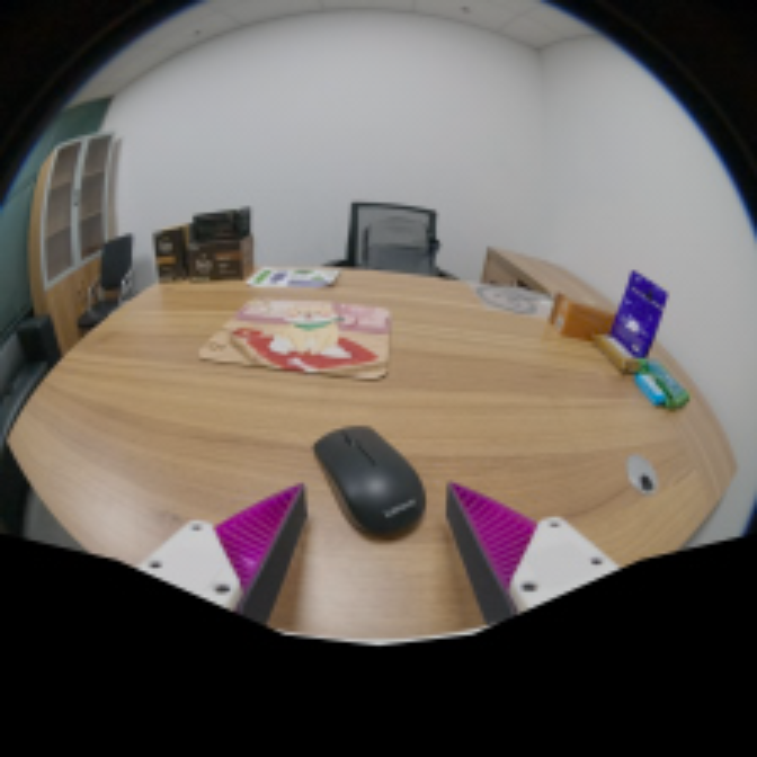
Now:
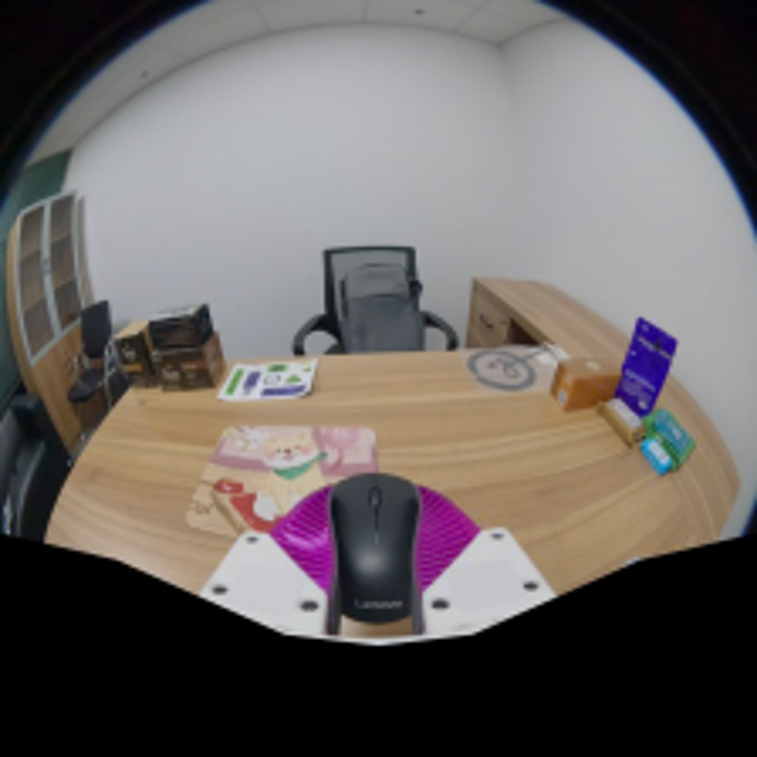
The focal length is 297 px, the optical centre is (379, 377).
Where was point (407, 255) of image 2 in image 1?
[428, 216]
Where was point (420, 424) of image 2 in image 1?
[430, 314]
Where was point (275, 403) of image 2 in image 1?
[299, 289]
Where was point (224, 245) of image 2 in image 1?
[255, 191]
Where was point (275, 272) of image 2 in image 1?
[301, 221]
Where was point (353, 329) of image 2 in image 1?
hidden
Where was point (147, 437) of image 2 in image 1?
[170, 308]
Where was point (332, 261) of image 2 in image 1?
[358, 213]
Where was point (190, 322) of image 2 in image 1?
[234, 218]
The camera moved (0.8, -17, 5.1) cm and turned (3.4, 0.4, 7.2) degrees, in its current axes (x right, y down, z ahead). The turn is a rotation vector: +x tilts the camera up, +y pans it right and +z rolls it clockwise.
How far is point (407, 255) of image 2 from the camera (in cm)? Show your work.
Match in image 1: (428, 216)
Lens distortion: too large to triangulate
Depth by eye ≈ 128.5 cm
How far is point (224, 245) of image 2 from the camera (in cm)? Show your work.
Match in image 1: (255, 191)
Lens distortion: too large to triangulate
Depth by eye ≈ 145.3 cm
